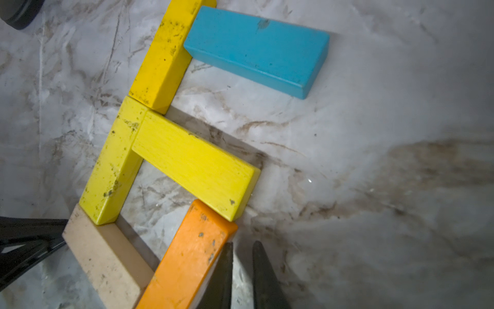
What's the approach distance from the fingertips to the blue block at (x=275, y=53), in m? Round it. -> 0.04 m
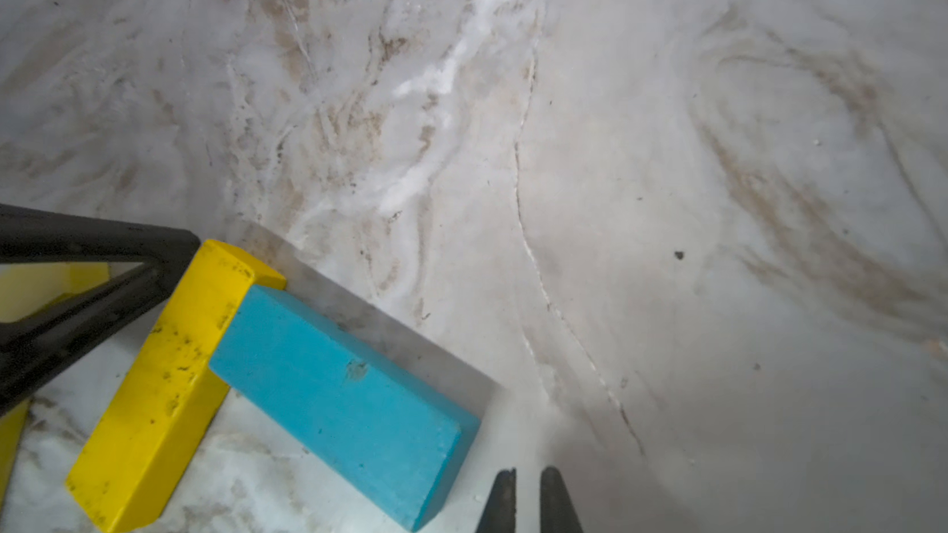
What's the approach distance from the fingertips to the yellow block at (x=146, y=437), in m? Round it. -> 0.03 m
